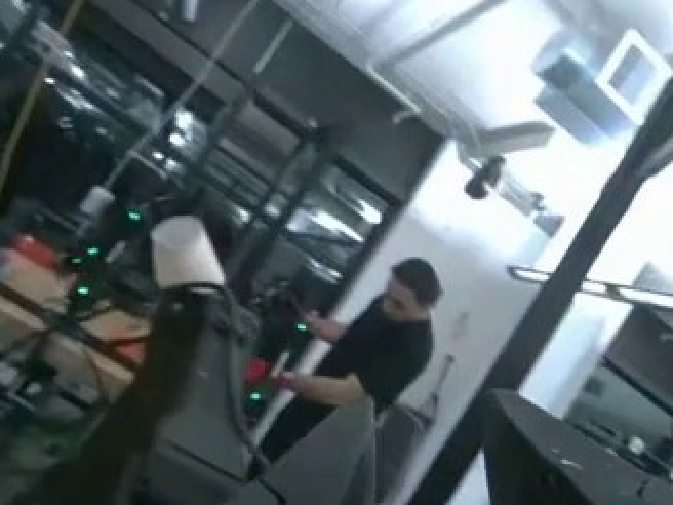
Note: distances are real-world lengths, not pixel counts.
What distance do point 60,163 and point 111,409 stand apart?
13.386 feet

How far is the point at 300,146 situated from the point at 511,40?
1.769 metres

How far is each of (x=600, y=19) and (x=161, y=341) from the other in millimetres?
2918

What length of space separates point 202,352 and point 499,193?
491.6 centimetres

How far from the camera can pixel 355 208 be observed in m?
5.199

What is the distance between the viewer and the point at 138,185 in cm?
455.6

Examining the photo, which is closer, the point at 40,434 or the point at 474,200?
the point at 40,434

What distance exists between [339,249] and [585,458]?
16.750 ft

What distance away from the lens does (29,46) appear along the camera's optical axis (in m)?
4.303

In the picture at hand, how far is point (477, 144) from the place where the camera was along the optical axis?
5.065 meters

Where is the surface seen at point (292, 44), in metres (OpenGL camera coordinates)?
(-0.309, 1.489, -4.931)

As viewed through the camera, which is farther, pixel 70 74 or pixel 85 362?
pixel 70 74

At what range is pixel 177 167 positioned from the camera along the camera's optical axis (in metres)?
4.635

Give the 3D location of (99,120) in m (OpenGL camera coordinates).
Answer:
(-1.524, 0.846, -4.459)

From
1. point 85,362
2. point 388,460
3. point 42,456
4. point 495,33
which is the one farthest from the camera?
point 495,33

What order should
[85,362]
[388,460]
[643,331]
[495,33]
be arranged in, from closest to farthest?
[85,362] < [388,460] < [495,33] < [643,331]

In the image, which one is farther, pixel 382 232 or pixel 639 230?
pixel 382 232

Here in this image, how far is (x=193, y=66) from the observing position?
182.65 inches

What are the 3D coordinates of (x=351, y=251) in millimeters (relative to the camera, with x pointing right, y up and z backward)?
(126, 1, -5184)

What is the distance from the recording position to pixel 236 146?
15.595 ft

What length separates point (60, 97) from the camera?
4.388 metres

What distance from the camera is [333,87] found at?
5004mm

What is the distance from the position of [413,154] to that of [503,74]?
131.8 cm
